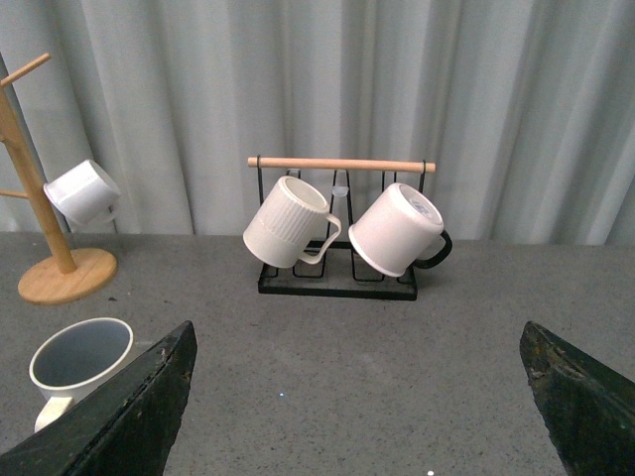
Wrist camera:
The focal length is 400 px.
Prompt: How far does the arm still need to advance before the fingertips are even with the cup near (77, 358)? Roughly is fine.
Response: 19 cm.

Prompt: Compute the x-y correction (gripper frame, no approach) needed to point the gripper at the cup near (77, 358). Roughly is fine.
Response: Left 24 cm; down 22 cm.

